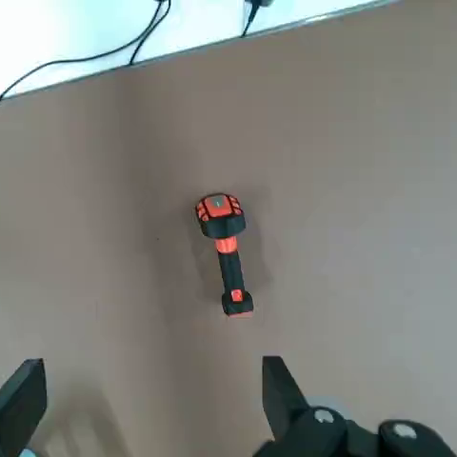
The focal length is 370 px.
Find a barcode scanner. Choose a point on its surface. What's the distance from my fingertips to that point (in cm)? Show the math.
Where the fingertips would meet: pixel (157, 359), depth ≈ 15.6 cm
Barcode scanner: pixel (232, 268), depth ≈ 56.8 cm
Ahead = object depth − fingertip depth = 56.8 − 15.6 = 41.2 cm
Right of the fingertips ≈ 9.4 cm
Down from the fingertips ≈ 0.4 cm
Total distance = √(ahead² + right² + down²) = √(41.2² + 9.4² + 0.4²) = 42.3 cm
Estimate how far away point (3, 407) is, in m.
0.108
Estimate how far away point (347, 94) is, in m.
0.613
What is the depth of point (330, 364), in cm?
63.5
